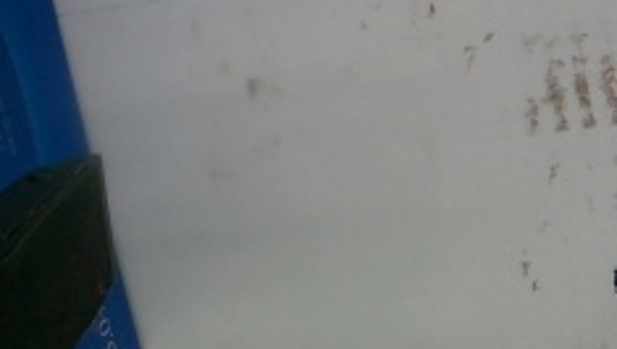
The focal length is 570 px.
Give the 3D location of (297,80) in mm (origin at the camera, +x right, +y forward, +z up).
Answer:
(-4, 237, 40)

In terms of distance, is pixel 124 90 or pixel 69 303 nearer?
pixel 69 303

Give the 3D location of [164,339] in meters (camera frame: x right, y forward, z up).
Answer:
(-0.069, 0.274, -0.078)

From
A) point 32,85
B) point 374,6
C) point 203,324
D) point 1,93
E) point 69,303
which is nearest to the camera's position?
point 69,303

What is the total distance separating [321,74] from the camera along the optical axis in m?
0.236

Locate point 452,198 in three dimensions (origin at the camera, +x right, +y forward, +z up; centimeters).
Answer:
(6.3, 25.0, -1.0)

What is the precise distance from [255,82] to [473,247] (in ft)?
0.396

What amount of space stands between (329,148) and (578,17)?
115mm

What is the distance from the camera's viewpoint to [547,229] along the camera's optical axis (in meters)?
0.252

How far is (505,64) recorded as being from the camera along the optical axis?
233 mm

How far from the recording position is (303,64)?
0.235 metres

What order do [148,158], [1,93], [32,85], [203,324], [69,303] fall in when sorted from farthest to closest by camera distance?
1. [203,324]
2. [148,158]
3. [32,85]
4. [1,93]
5. [69,303]

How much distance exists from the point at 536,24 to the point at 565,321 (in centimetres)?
13.5

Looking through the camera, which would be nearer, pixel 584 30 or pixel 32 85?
pixel 32 85

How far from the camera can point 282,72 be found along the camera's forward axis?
23.6cm

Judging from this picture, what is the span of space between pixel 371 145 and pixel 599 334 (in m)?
0.139

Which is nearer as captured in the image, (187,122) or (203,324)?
(187,122)

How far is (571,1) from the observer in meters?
0.225

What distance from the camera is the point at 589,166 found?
0.244m

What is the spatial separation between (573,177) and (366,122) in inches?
3.64

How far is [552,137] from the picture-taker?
0.241m

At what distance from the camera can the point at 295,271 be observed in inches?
10.29

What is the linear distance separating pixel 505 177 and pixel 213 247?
0.434ft
